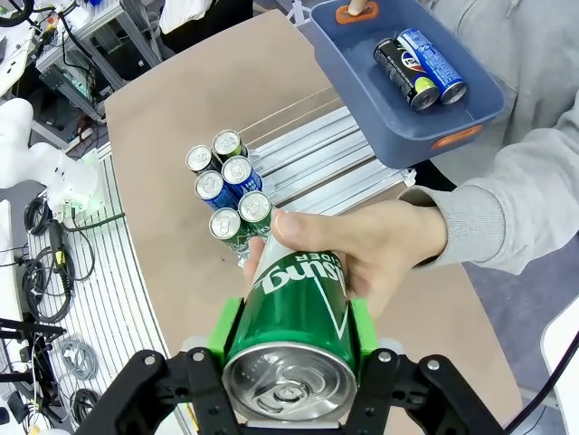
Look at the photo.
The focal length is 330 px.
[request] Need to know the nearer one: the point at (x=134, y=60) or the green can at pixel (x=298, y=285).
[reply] green can at pixel (x=298, y=285)
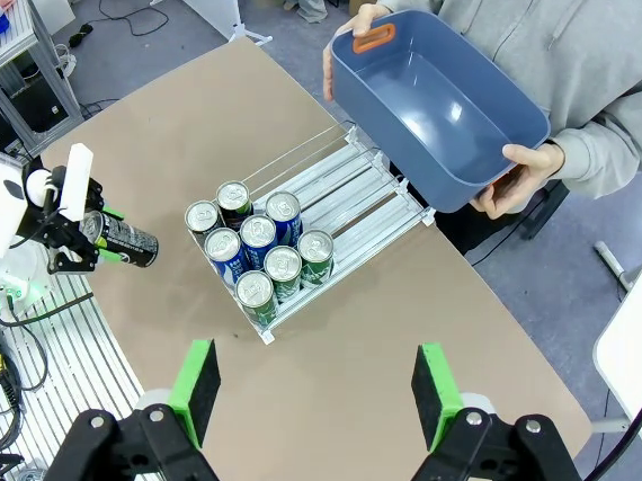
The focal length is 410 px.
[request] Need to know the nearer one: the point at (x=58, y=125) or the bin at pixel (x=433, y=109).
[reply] bin at pixel (x=433, y=109)
